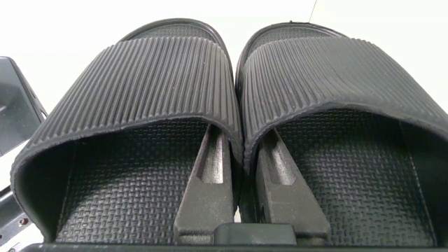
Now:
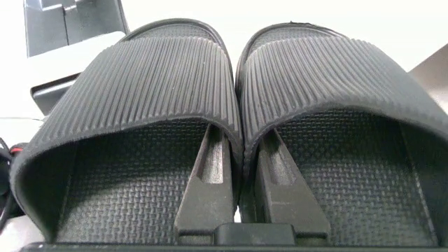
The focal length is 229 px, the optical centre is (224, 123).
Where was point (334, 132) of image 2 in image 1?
moved
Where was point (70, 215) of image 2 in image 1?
moved
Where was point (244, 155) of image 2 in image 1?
moved
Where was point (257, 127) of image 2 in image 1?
moved
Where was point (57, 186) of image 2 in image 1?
on the gripper
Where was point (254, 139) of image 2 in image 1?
moved
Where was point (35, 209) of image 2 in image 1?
on the gripper
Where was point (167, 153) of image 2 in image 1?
moved
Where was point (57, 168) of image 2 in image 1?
on the gripper
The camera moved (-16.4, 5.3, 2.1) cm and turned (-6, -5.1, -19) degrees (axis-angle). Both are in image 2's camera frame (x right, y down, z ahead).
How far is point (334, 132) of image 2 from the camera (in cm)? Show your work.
Same point in image 1: it moved, so can't triangulate
Depth by eye ≈ 11.3 cm
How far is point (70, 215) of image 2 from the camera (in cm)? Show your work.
Same point in image 1: it moved, so can't triangulate
Depth by eye ≈ 9.7 cm
